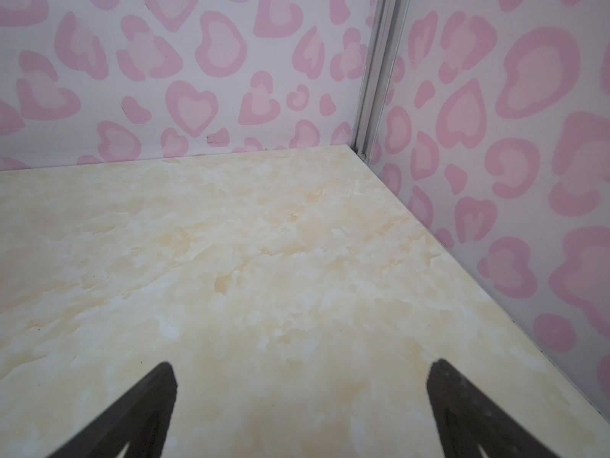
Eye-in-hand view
Question: How far off is the spot at pixel 97,249 from the spot at pixel 211,274, in inches? Format: JSON
Answer: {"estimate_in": 4.7}

Question: Tell me how far into the scene the spot at pixel 189,48 sits, measured from the camera. Use inches. Format: JSON
Answer: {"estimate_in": 13.6}

Question: When you look at this picture and think about how far things are from the camera, which would you say is nearer, the spot at pixel 437,23 or the spot at pixel 531,312? Format: JSON
Answer: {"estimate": "spot at pixel 531,312"}

Question: What's the straight distance from the spot at pixel 403,90 over to the spot at pixel 189,48, in inches? Format: JSON
Answer: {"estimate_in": 12.5}

